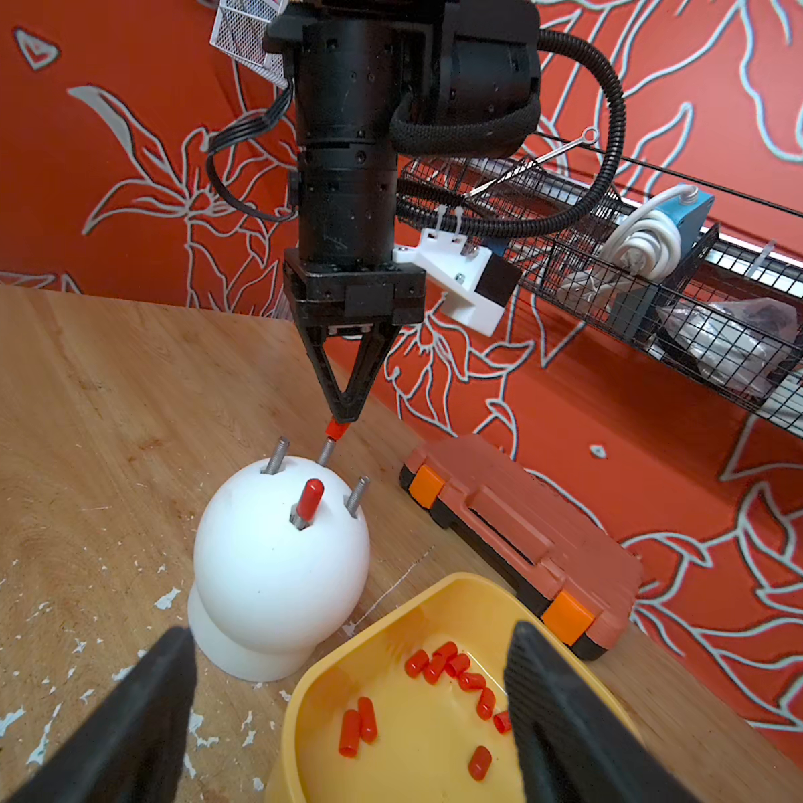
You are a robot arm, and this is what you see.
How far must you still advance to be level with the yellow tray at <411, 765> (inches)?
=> 3.8
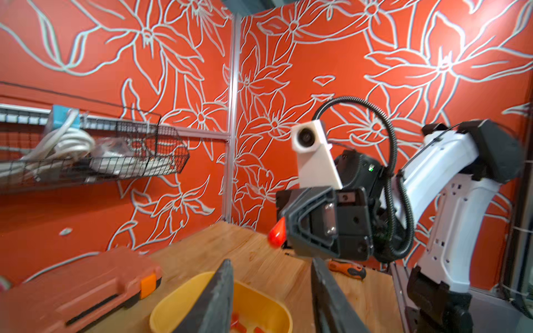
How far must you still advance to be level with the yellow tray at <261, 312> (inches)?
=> 6.0
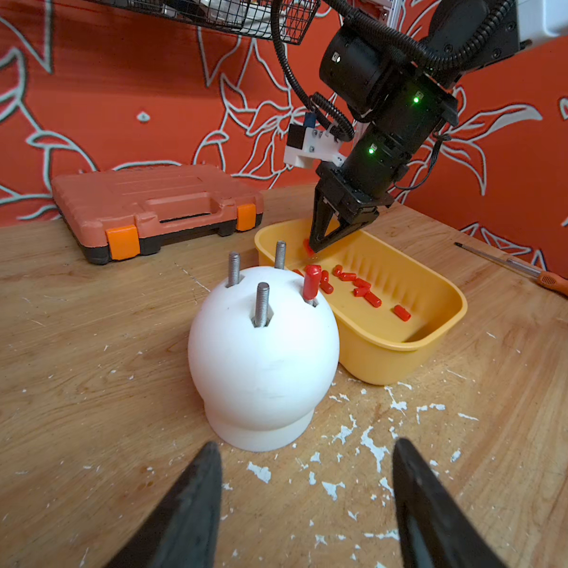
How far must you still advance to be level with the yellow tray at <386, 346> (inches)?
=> 6.0
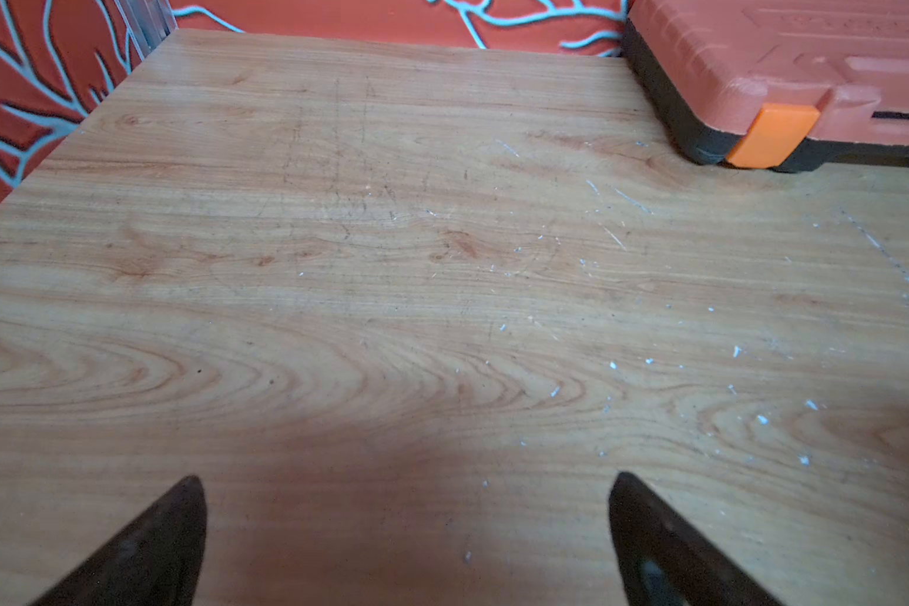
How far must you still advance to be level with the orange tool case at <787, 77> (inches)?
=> 8.1
